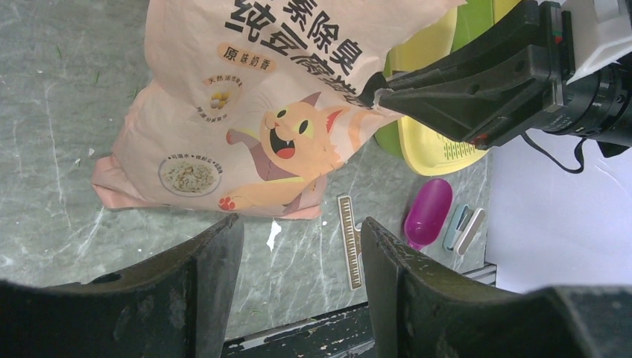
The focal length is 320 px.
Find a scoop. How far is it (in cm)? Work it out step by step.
Pixel: (426, 216)
Opposite edges: (412, 206), (444, 221)
Size in the image = √((444 − 412)² + (221 − 206)²) = 35 px
True size ≈ 5.7 cm
Depth = focal length × true size ÷ size in the image = 320 × 5.7 ÷ 35 = 52.1 cm
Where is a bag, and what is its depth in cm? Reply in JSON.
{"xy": [249, 121], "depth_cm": 26.4}
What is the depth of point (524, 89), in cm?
20.3
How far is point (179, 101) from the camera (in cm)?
22.9
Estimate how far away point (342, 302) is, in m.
0.490
